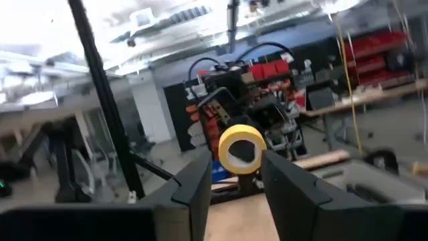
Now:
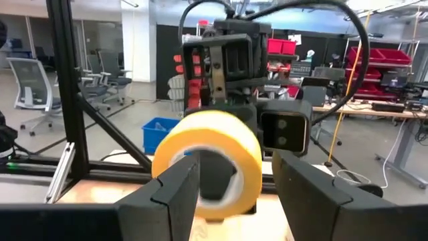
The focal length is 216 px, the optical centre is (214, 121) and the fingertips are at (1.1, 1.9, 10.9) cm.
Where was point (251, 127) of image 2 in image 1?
[250, 124]
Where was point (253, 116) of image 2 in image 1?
[248, 119]
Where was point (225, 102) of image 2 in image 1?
[231, 120]
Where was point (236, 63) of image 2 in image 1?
[230, 97]
